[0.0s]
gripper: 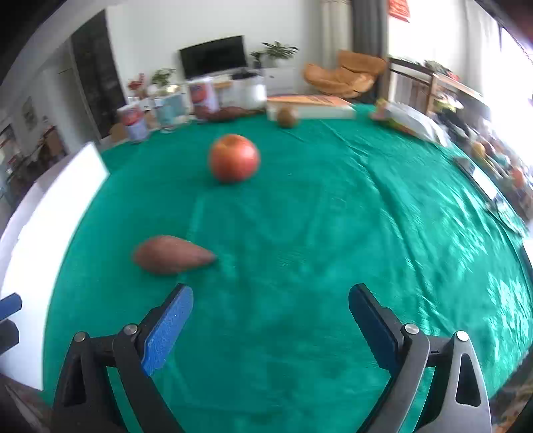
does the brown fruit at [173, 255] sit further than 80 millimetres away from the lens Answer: yes
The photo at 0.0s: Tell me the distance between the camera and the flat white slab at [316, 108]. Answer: Depth: 404 millimetres.
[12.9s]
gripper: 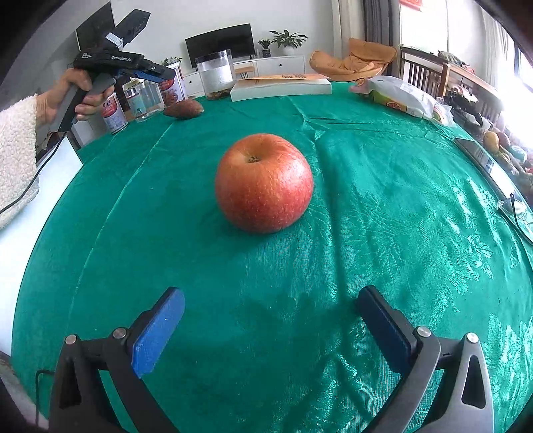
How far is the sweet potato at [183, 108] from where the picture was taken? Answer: Close to 313 millimetres.
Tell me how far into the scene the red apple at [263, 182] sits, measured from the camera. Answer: Its depth is about 109 millimetres.
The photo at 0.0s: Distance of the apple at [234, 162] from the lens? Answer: Roughly 246 millimetres.
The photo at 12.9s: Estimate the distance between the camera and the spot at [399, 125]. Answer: Around 243 millimetres.
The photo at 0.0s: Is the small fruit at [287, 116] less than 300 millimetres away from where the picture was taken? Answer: no
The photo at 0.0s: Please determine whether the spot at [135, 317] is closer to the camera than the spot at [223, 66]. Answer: yes
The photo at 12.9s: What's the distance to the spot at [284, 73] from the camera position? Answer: Approximately 2016 millimetres.
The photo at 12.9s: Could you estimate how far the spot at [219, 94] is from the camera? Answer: Maybe 386 millimetres.
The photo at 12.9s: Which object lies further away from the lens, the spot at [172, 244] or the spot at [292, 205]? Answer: That would be the spot at [172, 244].
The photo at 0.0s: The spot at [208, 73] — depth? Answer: 2048 millimetres, roughly.
